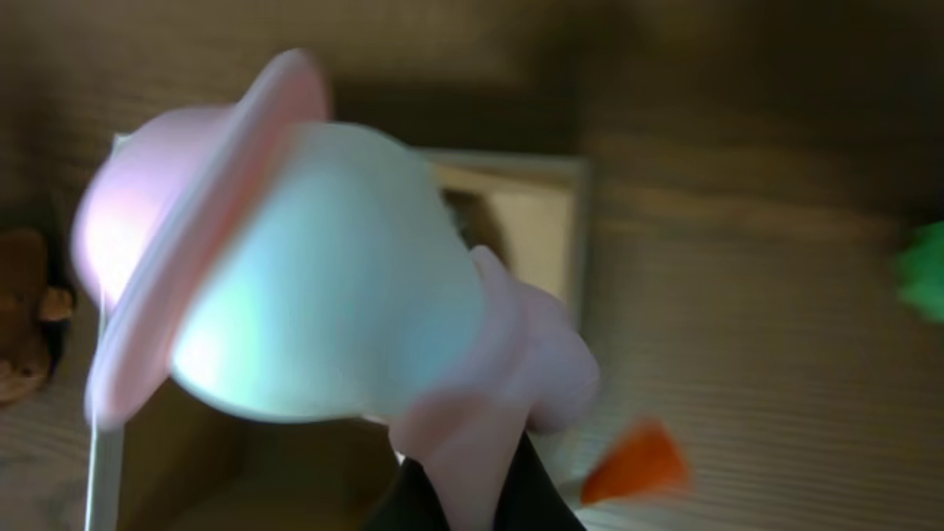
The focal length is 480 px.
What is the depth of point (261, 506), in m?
0.260
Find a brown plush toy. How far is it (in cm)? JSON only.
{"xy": [34, 303], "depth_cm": 29.7}
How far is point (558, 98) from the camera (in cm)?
25.0
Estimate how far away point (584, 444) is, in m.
0.252
